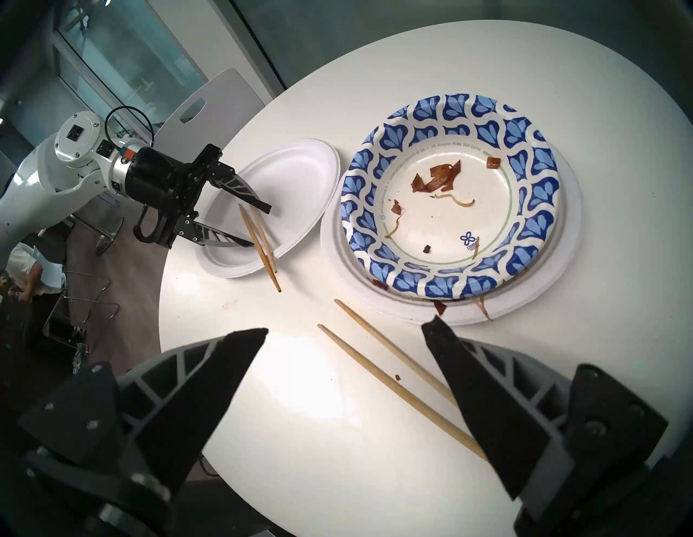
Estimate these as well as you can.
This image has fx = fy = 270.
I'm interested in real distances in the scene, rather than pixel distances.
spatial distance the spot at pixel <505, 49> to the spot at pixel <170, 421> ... 617 millimeters
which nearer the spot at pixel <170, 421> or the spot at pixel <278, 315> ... The spot at pixel <170, 421>
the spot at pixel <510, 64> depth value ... 354 millimeters
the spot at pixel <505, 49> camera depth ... 379 millimeters
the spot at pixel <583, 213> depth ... 209 millimeters
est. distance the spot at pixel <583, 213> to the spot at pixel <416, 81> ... 351 millimeters
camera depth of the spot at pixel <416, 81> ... 418 millimeters
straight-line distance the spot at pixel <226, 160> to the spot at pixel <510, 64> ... 568 millimeters
